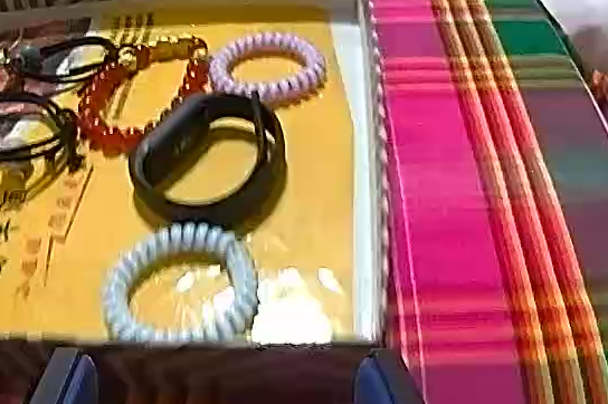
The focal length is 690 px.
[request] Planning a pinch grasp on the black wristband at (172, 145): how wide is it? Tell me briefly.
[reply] Side to side, the width of the black wristband at (172, 145) is about 2.4 in.
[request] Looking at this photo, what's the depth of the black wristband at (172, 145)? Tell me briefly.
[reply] The black wristband at (172, 145) is at a depth of 11.0 in.
